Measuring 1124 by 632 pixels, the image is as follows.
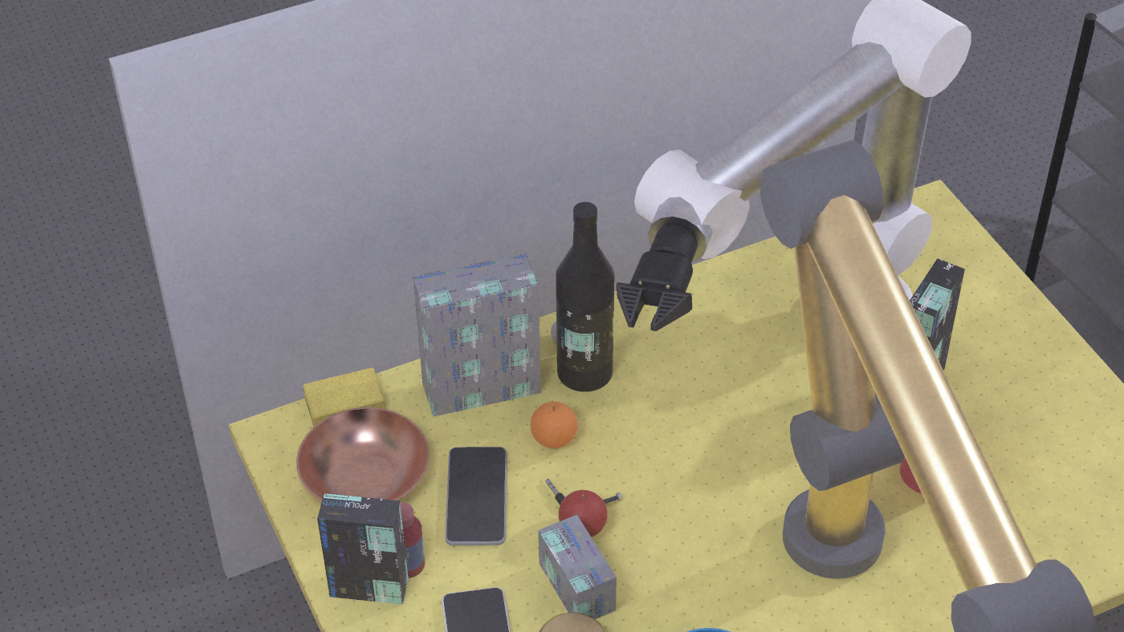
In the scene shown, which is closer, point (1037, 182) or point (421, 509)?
point (421, 509)

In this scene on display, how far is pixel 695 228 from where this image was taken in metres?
2.371

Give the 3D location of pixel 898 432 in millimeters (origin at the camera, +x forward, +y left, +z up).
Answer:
(2010, -348, -121)

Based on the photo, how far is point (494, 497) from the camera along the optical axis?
2487mm

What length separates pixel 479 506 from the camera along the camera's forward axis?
2478mm

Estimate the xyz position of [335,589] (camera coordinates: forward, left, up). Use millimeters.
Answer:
(2379, 277, -336)

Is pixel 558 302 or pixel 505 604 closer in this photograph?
pixel 505 604

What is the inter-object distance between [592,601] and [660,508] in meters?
0.199

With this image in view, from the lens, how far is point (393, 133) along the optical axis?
2703mm

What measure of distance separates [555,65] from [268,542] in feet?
3.187

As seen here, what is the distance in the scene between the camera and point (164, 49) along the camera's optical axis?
2448 millimetres

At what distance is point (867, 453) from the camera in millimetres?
2262

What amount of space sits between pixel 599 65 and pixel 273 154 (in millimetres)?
491

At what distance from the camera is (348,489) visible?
2504mm

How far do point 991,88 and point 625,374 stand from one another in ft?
5.642

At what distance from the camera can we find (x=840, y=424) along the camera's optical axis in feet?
7.397

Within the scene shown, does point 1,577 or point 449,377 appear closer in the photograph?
point 449,377
